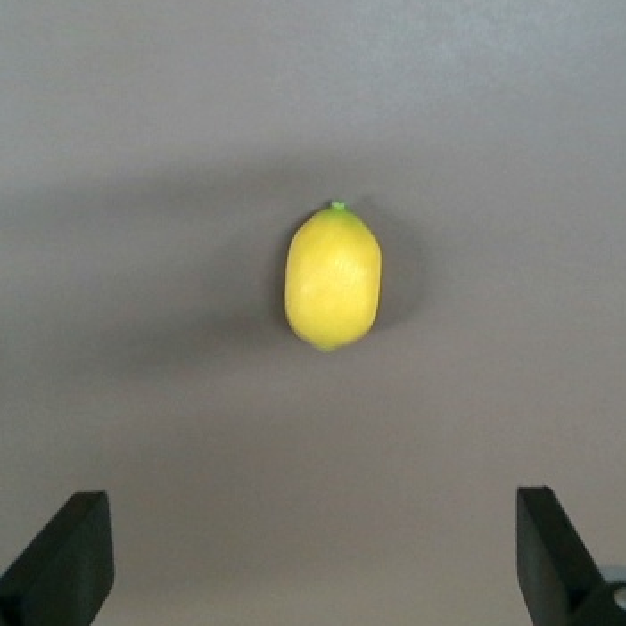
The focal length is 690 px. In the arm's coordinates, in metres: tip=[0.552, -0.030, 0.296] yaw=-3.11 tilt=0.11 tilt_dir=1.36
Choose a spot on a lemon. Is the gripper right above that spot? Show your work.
Lemon: at (334, 252)
Going straight down, the gripper lands at: (349, 250)
Gap right in the image ≈ -0.010 m
Gap up in the image ≈ -0.001 m
Image right, in the arm's axes = (cos(yaw), sin(yaw)) = (cos(-3.11), sin(-3.11)) = (-1.000, -0.032)
Image up, in the arm's axes = (-sin(yaw), cos(yaw)) = (0.032, -1.000)
Move = gap right × image right + gap up × image up = -0.010 × (-1.000, -0.032) + (-0.001) × (0.032, -1.000) = (0.010, 0.001) m
Goal = tip + move = (0.552, -0.030) + (0.010, 0.001) = (0.562, -0.029) m
Length of the move = √(0.010² + 0.001²) = 0.010 m
Lined up (within 0.02 m)? 0.010 < 0.02, so yes
